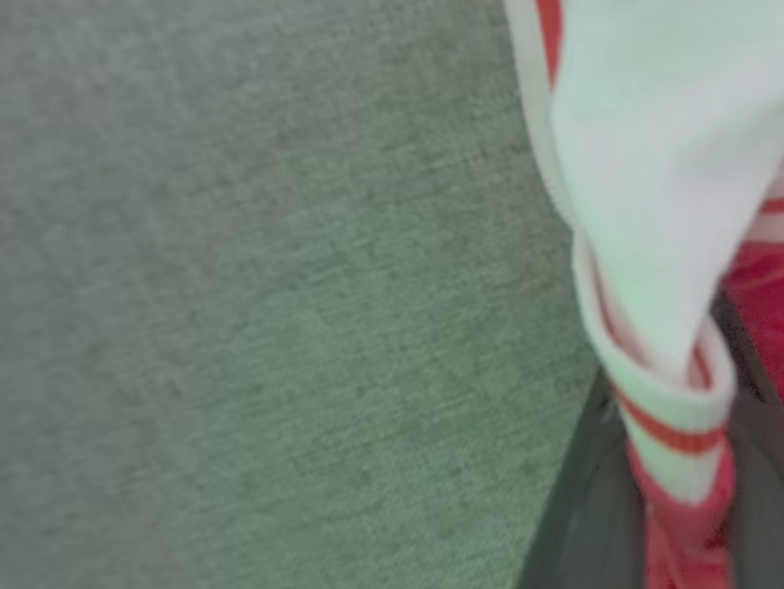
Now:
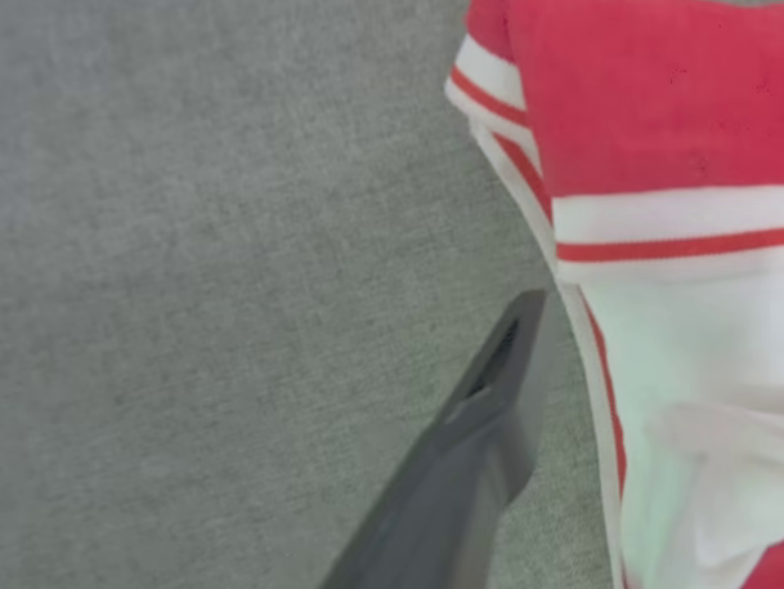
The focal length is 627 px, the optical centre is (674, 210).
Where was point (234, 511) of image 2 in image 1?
out of view
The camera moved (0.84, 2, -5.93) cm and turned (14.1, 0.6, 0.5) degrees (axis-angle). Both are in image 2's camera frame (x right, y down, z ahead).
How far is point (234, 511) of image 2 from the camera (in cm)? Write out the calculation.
Same point in image 1: out of view, so can't triangulate
Estimated depth ≈ 13.1 cm
